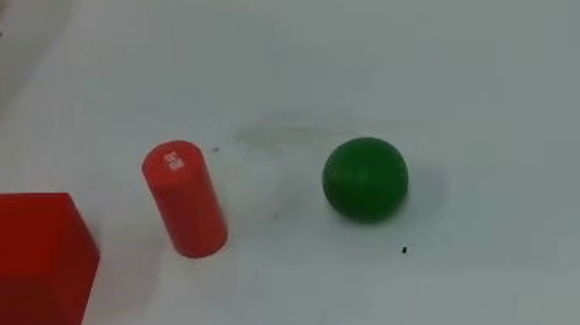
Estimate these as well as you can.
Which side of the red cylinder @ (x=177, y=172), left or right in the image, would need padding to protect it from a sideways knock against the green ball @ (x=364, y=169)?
Right
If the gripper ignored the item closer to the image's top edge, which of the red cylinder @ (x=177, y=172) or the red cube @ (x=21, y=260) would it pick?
The red cube
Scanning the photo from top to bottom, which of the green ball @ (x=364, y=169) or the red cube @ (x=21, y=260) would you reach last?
The red cube
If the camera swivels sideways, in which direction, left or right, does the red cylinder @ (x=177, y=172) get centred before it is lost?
Left
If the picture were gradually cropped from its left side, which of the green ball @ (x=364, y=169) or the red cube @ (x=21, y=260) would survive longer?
The green ball
